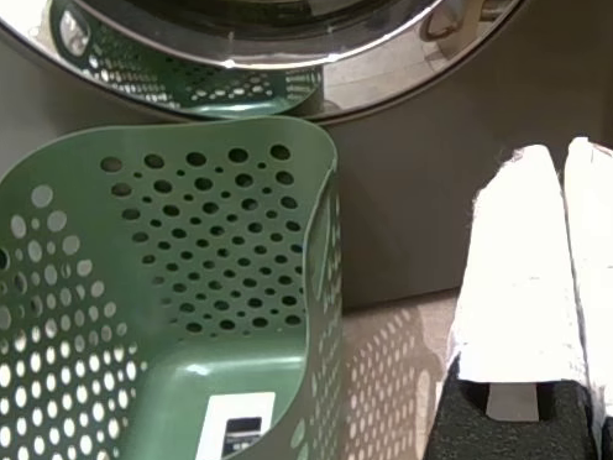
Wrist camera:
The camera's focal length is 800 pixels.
Given the basket at [120, 349] and point [80, 62], return the one farther from the camera.
A: the basket at [120, 349] B: point [80, 62]
Answer:
A
Determine the distance from point [359, 40] to the basket at [120, 349].
A: 230 mm B: 414 mm
Answer:
B
distance camera point [394, 353]
A: 3404 mm B: 1770 mm C: 6546 mm D: 920 mm
Answer:
D
From where this photo was taken, how far away is point [399, 184]?
A: 397 mm B: 841 mm
Answer:
B
Give me the depth of point [359, 40].
A: 451 mm B: 713 mm
Answer:
B
I need the depth offset of point [184, 213] relative to point [125, 43], please.
A: 80 mm B: 55 mm C: 116 mm
Answer:
C
what's the real distance point [184, 213] to point [399, 184]
A: 107 mm B: 215 mm
Answer:
B
